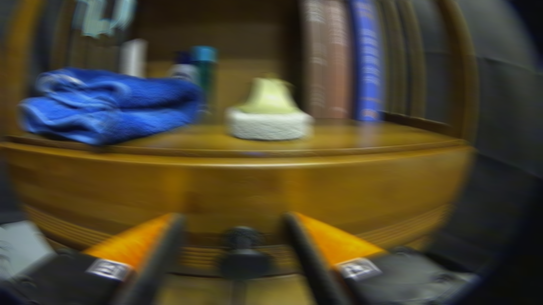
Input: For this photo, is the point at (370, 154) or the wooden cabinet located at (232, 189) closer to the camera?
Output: The wooden cabinet located at (232, 189).
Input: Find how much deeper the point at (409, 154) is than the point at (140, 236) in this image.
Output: 2.4 inches.
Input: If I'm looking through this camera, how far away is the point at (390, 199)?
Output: 6.2 inches.
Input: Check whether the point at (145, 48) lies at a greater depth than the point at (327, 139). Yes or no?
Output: Yes.
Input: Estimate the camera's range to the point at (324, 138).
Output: 7.5 inches.
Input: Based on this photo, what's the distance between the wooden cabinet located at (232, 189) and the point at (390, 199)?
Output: 5.0 inches.
